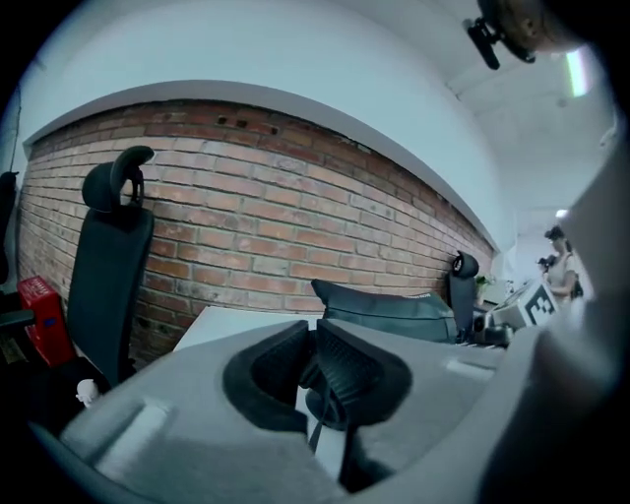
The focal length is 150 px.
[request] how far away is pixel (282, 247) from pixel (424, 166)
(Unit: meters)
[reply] 0.677 meters
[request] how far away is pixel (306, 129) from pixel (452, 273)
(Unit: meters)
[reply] 1.090 meters
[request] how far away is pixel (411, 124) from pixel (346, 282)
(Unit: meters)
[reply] 0.724 meters
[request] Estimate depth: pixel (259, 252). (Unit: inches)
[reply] 17.7 inches
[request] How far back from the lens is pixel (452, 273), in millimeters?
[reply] 719 millimeters
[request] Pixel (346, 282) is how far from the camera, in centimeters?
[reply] 55.7 centimeters
